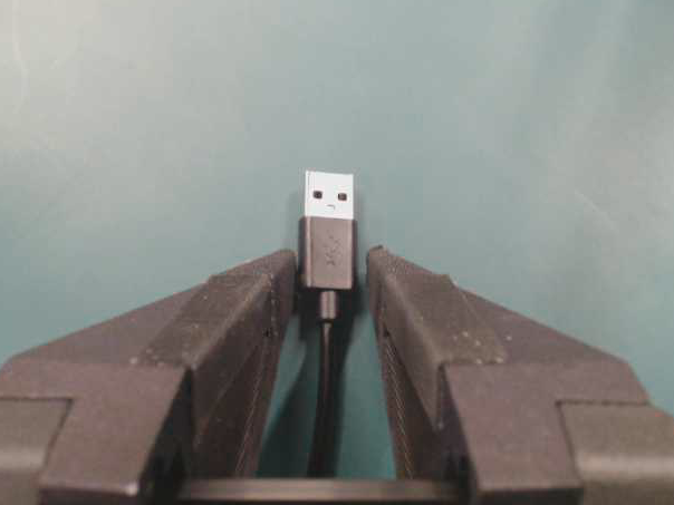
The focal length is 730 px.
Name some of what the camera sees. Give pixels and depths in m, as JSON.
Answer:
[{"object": "USB", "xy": [328, 229], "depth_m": 0.163}]

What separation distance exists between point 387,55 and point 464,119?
0.90 inches

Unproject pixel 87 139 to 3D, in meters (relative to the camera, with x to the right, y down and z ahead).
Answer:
(-0.052, -0.024, 0.152)

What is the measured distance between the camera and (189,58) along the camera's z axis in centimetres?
15.9

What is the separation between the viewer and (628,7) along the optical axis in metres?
0.17

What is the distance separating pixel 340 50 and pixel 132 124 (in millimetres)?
49

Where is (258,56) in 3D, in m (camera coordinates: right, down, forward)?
(-0.017, -0.043, 0.161)

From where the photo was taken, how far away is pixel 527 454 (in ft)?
0.23

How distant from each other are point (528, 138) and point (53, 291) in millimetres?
105

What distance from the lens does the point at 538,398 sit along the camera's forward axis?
78 millimetres

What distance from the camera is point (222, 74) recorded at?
15.9cm

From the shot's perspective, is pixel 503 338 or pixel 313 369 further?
pixel 313 369

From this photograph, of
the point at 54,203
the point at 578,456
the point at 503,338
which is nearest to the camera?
the point at 578,456

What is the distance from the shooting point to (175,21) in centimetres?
16.2

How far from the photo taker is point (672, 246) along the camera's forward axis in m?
0.15

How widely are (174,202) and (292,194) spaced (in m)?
0.03

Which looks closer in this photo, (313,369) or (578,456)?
(578,456)

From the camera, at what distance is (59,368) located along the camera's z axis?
0.08 m
